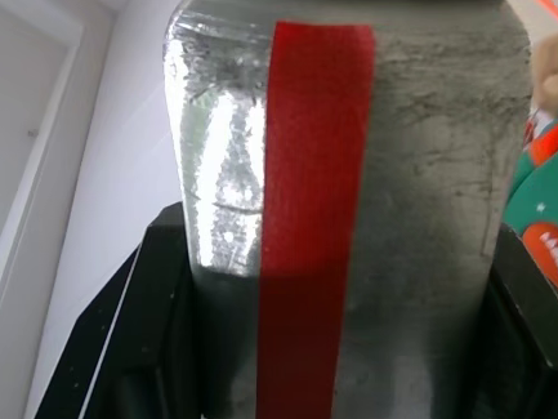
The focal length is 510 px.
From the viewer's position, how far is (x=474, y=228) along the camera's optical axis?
0.201 feet

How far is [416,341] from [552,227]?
42.9 cm

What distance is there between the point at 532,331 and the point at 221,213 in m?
0.04

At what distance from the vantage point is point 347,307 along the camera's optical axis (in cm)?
6.3

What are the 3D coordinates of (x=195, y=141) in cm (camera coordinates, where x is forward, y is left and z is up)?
(6.2, 1.0, 0.8)

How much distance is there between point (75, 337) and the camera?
0.06m

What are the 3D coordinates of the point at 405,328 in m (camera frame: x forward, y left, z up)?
(0.065, -0.016, -0.015)

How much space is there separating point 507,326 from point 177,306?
42mm

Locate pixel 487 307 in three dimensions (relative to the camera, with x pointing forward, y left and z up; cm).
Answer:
(6.9, -2.8, -1.3)

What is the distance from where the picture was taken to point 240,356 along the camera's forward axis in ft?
0.22

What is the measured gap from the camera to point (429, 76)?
0.178ft

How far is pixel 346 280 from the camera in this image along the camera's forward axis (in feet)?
0.20

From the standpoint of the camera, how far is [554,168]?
1.418 feet

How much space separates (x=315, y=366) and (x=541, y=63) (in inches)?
18.22

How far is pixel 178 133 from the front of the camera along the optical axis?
0.211 ft

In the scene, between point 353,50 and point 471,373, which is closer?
point 353,50

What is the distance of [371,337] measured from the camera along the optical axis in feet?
0.21

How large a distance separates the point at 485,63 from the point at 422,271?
0.083 ft

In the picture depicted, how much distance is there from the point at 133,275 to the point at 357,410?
35 millimetres
